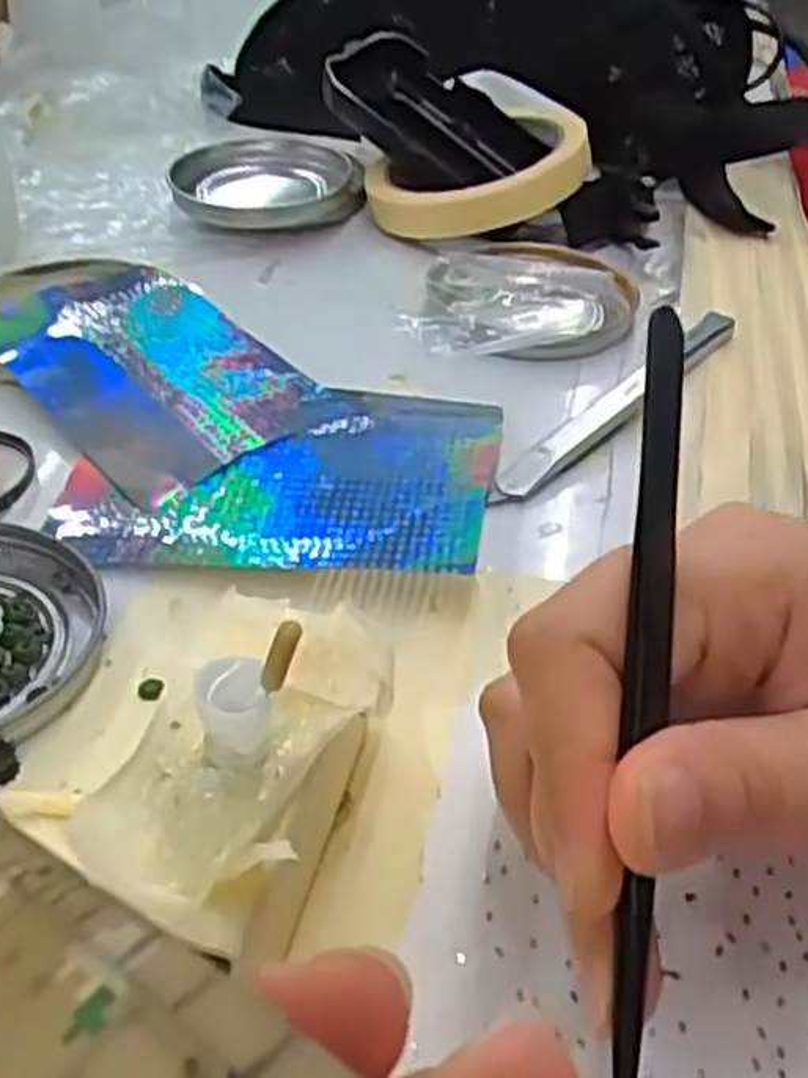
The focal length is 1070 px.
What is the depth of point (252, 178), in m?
0.470
